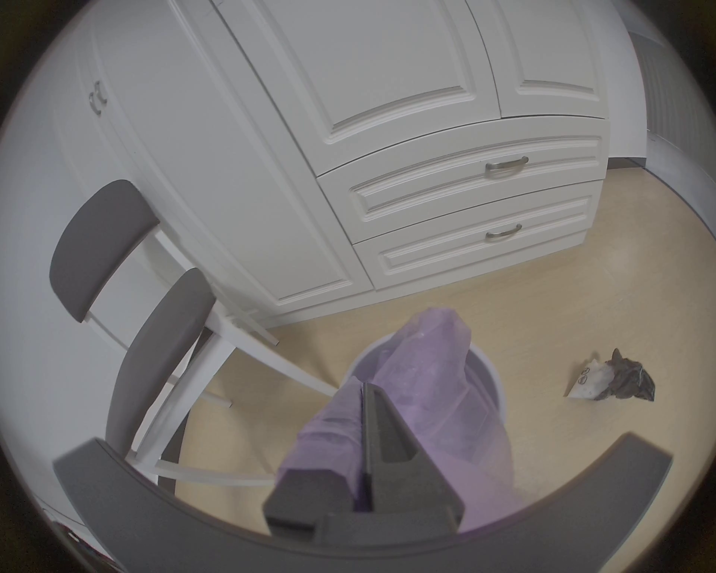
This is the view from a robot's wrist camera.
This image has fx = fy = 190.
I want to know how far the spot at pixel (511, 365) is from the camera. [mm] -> About 368 millimetres.
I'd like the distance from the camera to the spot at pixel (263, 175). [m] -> About 0.345 metres.
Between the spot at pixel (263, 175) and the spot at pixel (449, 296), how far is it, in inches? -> About 23.4 inches.
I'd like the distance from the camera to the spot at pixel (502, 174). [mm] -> About 324 millimetres.
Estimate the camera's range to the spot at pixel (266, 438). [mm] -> About 473 millimetres.
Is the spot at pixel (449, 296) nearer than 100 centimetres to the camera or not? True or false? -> True.
